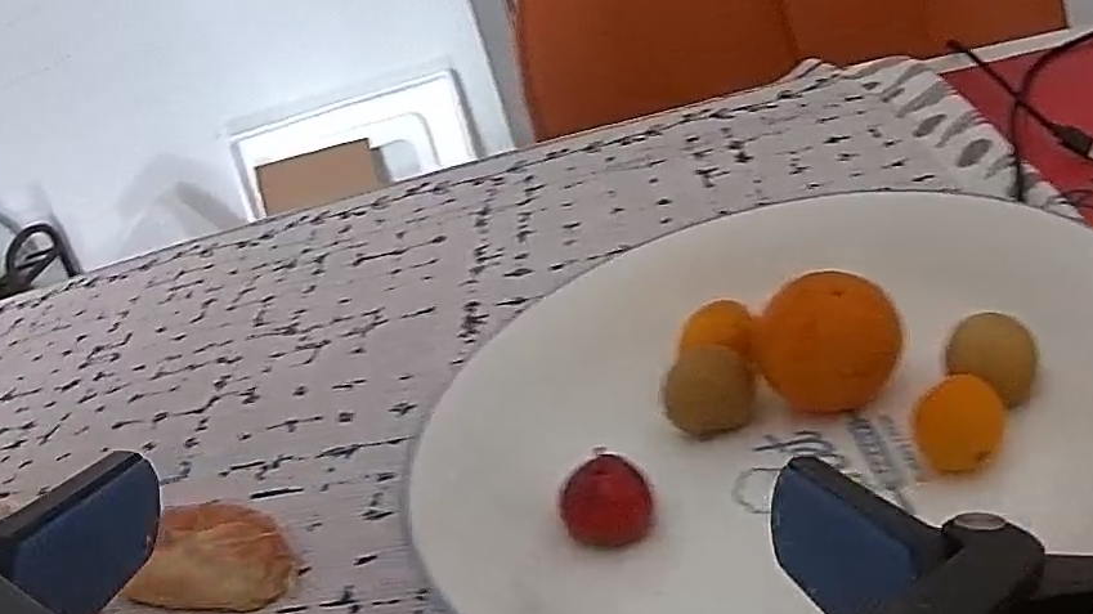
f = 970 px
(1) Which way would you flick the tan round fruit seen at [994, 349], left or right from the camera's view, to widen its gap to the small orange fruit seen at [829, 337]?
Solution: right
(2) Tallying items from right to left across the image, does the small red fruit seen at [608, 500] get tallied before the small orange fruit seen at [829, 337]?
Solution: no
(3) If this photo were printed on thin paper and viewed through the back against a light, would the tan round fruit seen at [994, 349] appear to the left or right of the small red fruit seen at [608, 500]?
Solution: left
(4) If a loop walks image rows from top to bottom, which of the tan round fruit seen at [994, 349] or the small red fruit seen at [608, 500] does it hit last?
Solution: the small red fruit
